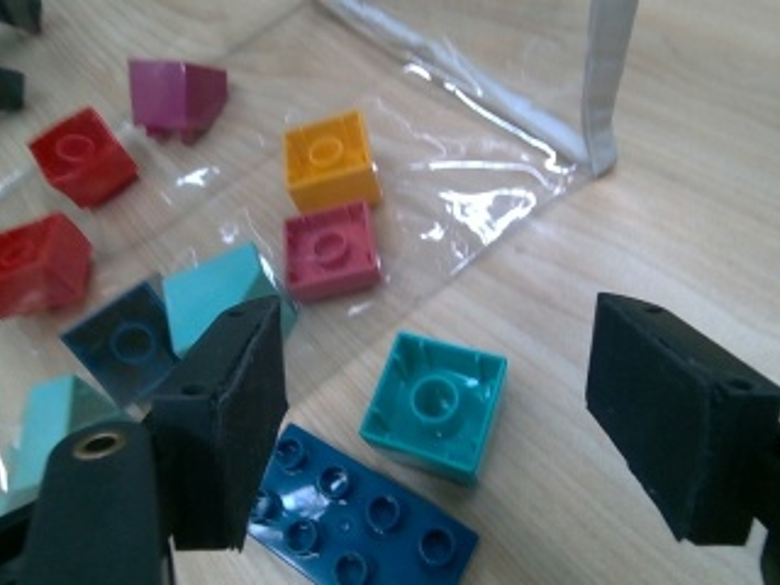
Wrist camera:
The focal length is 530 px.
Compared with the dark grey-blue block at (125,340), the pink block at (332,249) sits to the right in the photo.
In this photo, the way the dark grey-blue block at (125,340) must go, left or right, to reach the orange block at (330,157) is right.
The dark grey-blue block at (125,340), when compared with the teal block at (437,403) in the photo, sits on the left.
